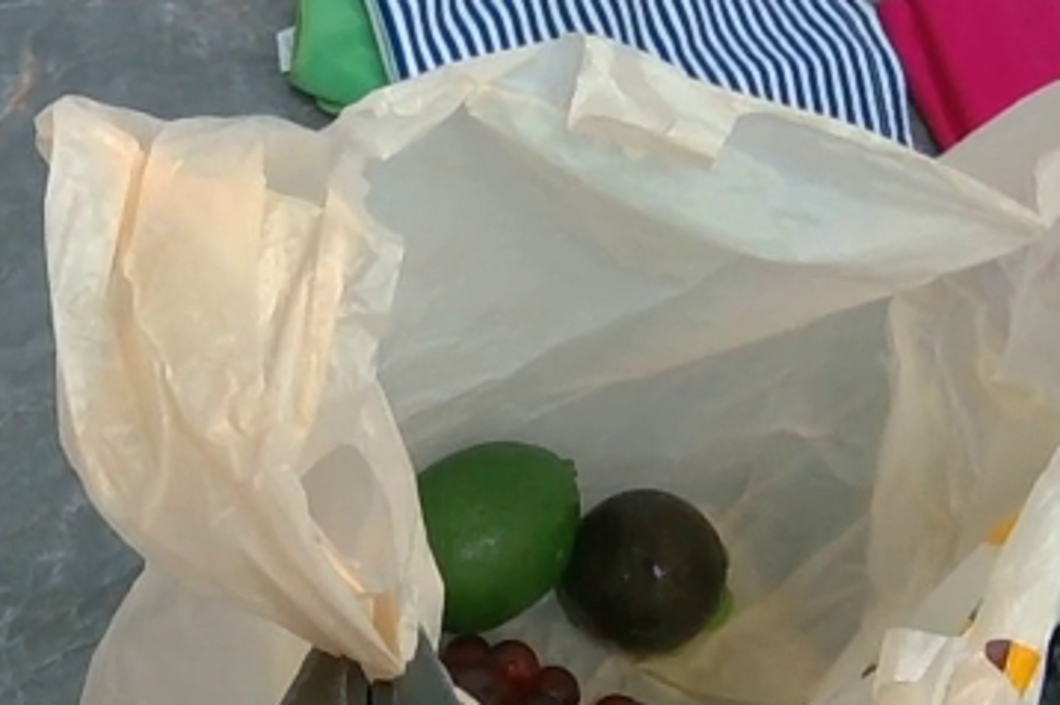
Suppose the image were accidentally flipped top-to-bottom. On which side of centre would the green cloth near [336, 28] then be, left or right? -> left
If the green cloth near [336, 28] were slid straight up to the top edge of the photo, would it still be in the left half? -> yes
